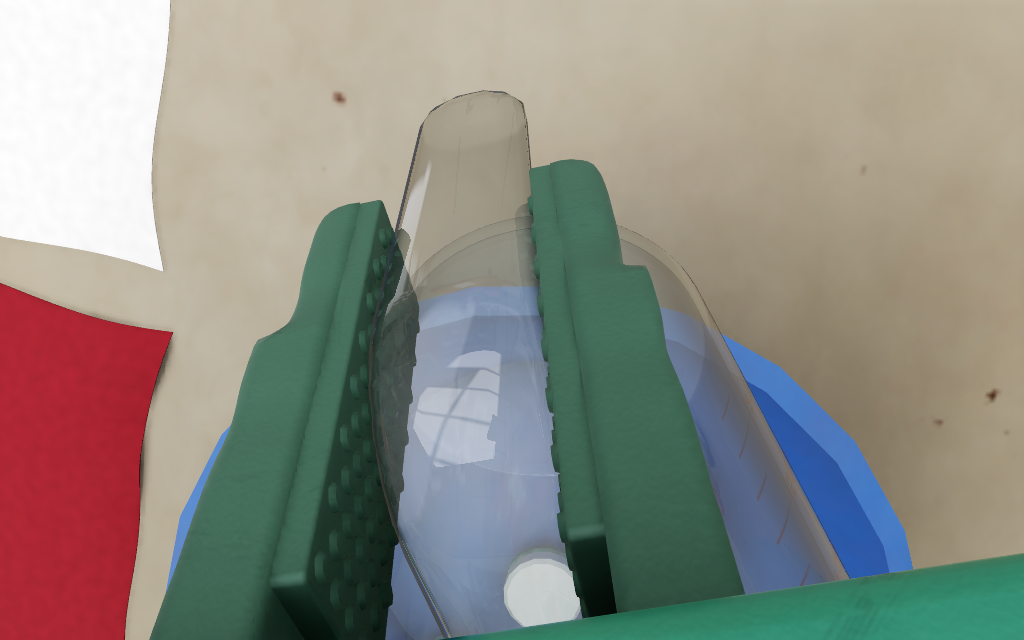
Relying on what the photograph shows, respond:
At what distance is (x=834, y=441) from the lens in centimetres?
29.9

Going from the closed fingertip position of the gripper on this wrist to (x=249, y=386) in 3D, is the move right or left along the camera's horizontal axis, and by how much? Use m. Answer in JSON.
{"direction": "left", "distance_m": 0.023}

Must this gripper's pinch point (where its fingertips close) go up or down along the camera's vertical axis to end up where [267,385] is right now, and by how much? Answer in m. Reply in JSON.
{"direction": "down", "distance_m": 0.029}

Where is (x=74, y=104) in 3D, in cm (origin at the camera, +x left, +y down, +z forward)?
(22.7, -11.2, 42.3)

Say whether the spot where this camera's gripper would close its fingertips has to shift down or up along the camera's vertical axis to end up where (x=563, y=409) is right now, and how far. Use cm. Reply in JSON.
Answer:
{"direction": "down", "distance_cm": 3.0}

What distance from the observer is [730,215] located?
407 mm

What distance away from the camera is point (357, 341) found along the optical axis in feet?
0.329

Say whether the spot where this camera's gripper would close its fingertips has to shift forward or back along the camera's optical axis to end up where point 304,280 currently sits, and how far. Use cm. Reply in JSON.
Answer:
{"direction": "back", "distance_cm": 3.2}

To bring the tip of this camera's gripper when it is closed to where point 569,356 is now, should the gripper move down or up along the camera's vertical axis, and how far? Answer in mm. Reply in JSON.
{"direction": "down", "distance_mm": 25}

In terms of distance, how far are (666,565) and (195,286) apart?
1.360 feet

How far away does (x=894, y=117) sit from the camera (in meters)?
0.394

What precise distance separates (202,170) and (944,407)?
0.400m

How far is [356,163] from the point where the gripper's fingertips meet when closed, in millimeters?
288

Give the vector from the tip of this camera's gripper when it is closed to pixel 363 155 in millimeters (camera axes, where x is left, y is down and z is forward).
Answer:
(69, -62, 272)

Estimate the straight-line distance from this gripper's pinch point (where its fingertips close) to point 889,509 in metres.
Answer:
0.236

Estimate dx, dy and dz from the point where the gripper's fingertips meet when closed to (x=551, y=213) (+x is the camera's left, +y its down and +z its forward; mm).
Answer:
(-13, 7, -32)

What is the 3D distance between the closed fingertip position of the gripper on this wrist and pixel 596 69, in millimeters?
279

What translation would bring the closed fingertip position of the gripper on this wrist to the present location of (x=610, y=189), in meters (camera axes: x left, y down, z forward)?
(-0.057, -0.044, 0.265)

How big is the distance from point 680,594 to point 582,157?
1.187ft

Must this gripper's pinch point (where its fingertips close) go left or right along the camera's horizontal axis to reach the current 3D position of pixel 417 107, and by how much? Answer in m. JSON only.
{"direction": "left", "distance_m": 0.040}
